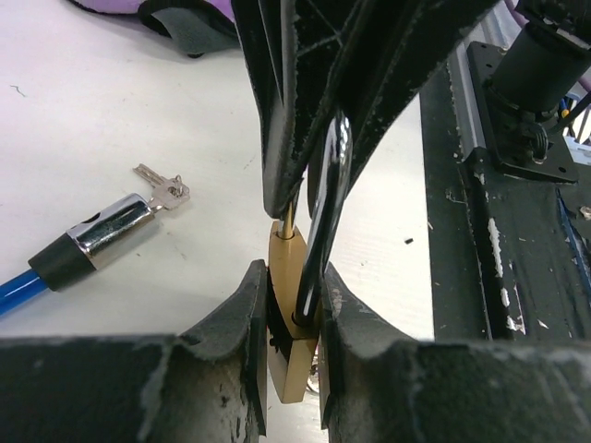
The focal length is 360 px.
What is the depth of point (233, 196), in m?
0.236
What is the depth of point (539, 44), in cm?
28.1
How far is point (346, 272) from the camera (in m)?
0.216
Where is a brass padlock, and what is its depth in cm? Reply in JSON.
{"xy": [292, 343], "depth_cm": 10.8}
